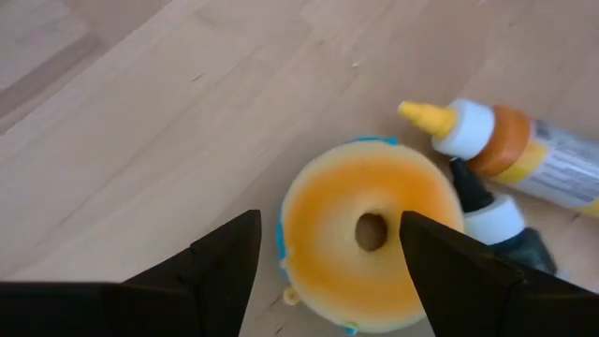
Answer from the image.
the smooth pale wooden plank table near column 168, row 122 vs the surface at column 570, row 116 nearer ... smooth pale wooden plank table near column 168, row 122
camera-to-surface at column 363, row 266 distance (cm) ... 13.0
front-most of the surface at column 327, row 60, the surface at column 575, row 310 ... surface at column 575, row 310
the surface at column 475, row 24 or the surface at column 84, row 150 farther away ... surface at column 475, row 24
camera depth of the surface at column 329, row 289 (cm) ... 12.6
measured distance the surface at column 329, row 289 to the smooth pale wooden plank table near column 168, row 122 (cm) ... 11.0
